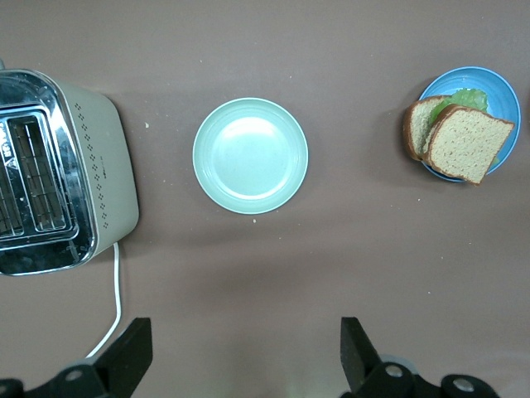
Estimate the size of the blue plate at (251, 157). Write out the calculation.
Physical size ≈ 19.9 cm
Opposite edges: (250, 98), (250, 213)
Size in the image = 213 - 98 = 115 px
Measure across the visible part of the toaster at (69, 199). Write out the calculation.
Physical size ≈ 23.3 cm
Opposite edges: (69, 84), (69, 267)
Size in the image = 267 - 84 = 183 px
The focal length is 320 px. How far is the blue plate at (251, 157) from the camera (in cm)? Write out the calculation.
Distance = focal length * physical size / size in the image = 320 * 19.9 / 115 = 55.4 cm
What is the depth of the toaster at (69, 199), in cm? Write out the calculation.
Distance = focal length * physical size / size in the image = 320 * 23.3 / 183 = 40.7 cm
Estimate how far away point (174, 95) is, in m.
0.552
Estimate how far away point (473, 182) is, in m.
0.551
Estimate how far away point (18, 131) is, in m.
0.386
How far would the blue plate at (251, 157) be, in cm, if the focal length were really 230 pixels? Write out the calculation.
Distance = focal length * physical size / size in the image = 230 * 19.9 / 115 = 39.8 cm
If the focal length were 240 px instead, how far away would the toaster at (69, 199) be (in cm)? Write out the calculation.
Distance = focal length * physical size / size in the image = 240 * 23.3 / 183 = 30.6 cm
